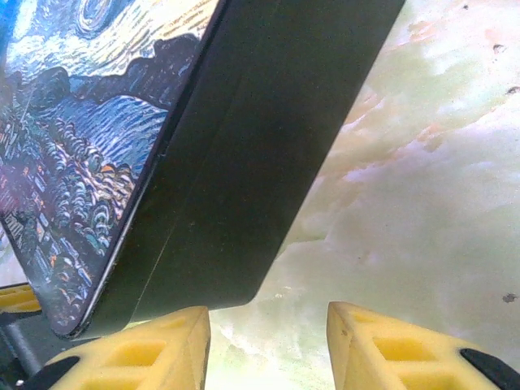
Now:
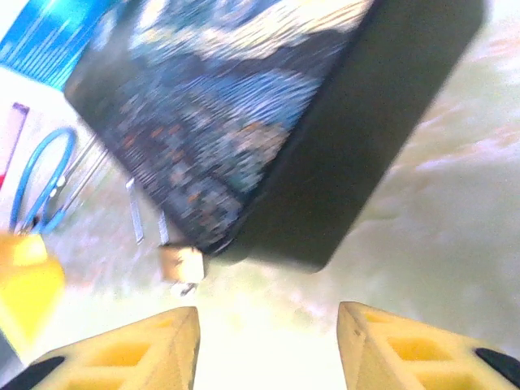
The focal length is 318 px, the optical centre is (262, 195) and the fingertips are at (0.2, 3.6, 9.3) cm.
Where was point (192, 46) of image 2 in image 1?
[60, 59]
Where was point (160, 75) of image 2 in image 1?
[31, 96]
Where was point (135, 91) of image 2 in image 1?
[10, 116]
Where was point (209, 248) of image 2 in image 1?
[68, 326]
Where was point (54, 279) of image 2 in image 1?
out of view
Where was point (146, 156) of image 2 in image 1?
[17, 200]
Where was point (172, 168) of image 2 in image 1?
[38, 218]
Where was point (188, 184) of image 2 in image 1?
[51, 241]
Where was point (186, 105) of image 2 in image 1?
[52, 135]
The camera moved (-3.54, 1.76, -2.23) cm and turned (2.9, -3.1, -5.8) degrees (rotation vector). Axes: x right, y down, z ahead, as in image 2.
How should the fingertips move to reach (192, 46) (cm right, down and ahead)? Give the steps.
Match in image 1: (60, 59)
Lens distortion: small
Corrected for the turn = (60, 59) rotated by (-2.9, 3.1, 5.8) degrees = (100, 64)
Parallax in x = 100 - 192 = -92 px
Pixels from centre = 100 - 262 = -162 px
Depth = (focal length × move right - pixels from centre × move ahead) / parallax = (318 × (-3.54) - (-162) × (-2.23)) / (-92) = (-1125.72 - 361.26) / (-92) = -1486.98 / (-92) = 16.2 cm
Right of the camera = (x - centre x) × depth / focal length = (192 - 262) × 16.2 / 318 = -3.6 cm
Down from the camera = (y - centre y) × depth / focal length = (46 - 195) × 16.2 / 318 = -7.6 cm
From the fingertips = (right, down, depth) - fingertips = (-3.6, -7.6, 16.2) - (0.2, 3.6, 9.3) = (-3.8, -11.2, 6.9) cm
Would closing now pinch that exact spot? no
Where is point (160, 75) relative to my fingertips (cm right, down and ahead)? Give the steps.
Match in image 1: (31, 96)
Lens distortion: small
Corrected for the turn = (31, 96) rotated by (-2.9, 3.1, 5.8) degrees = (69, 96)
Parallax in x = 69 - 160 = -91 px
Pixels from centre = 69 - 262 = -193 px
Depth = (focal length × move right - pixels from centre × move ahead) / parallax = (318 × (-3.54) - (-193) × (-2.23)) / (-91) = (-1125.72 - 430.39) / (-91) = -1556.11 / (-91) = 17.1 cm
Right of the camera = (x - centre x) × depth / focal length = (160 - 262) × 17.1 / 318 = -5.5 cm
Down from the camera = (y - centre y) × depth / focal length = (75 - 195) × 17.1 / 318 = -6.5 cm
From the fingertips = (right, down, depth) - fingertips = (-5.5, -6.5, 17.1) - (0.2, 3.6, 9.3) = (-5.7, -10.1, 7.8) cm
Would closing now pinch that exact spot? no
